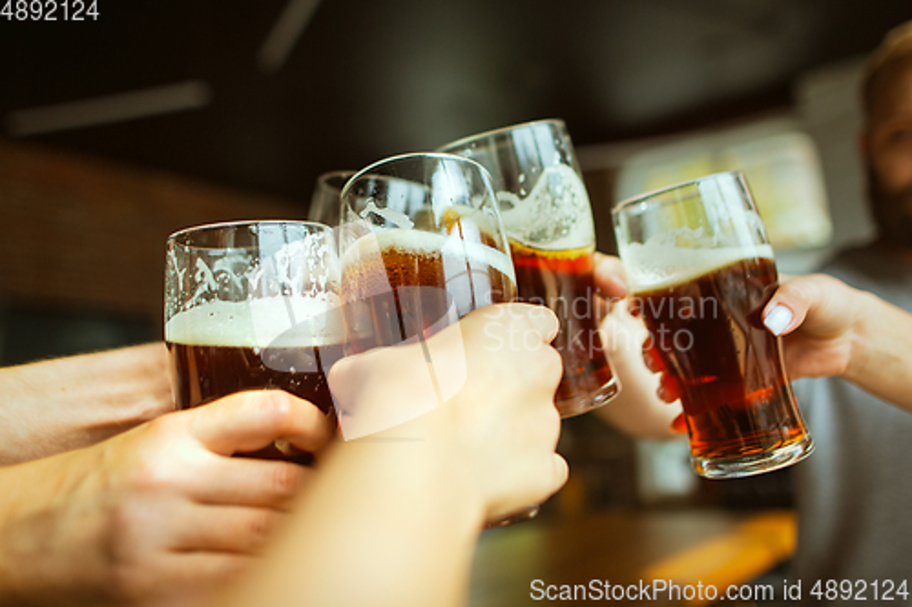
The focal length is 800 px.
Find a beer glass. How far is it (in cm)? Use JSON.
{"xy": [420, 256], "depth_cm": 31.3}
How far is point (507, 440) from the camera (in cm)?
28.7
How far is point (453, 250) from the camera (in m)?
0.315
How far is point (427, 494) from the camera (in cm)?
26.5
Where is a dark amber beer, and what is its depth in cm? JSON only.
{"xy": [712, 319], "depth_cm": 41.4}
